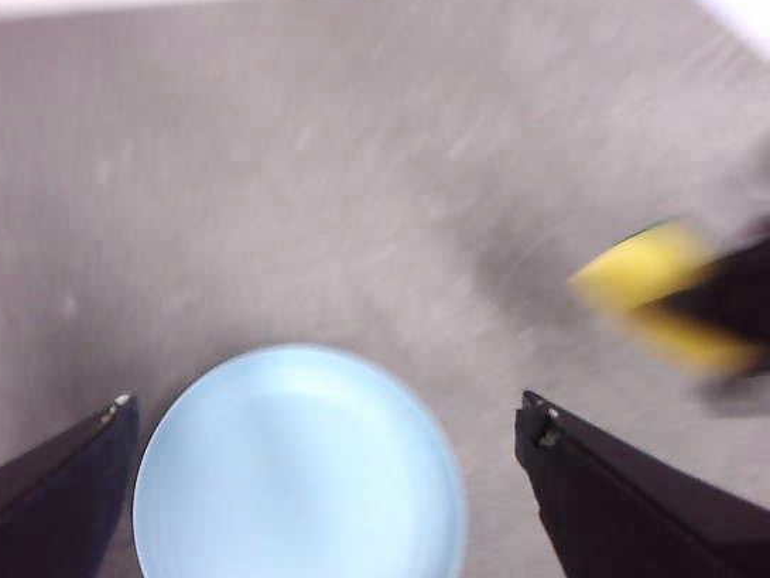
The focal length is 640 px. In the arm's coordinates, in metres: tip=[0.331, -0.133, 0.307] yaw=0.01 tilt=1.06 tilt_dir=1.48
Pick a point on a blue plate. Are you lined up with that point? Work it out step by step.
Blue plate: pixel (300, 500)
Spot straight below the gripper: below the image
Error right in the image ≈ 0.031 m
Error up in the image ≈ 0.095 m
Image right, in the arm's axes = (cos(yaw), sin(yaw)) = (cos(0.01), sin(0.01)) = (1.000, 0.010)
Image up, in the arm's axes = (-sin(yaw), cos(yaw)) = (-0.010, 1.000)
Move = error right × image right + error up × image up = 0.031 × (1.000, 0.010) + 0.095 × (-0.010, 1.000) = (0.030, 0.095) m
New position = tip + move = (0.331, -0.133) + (0.030, 0.095) = (0.361, -0.038) m
Distance to move = √(0.030² + 0.095²) = 0.100 m
Lined up (within 0.02 m)? 0.100 ≥ 0.02, so no
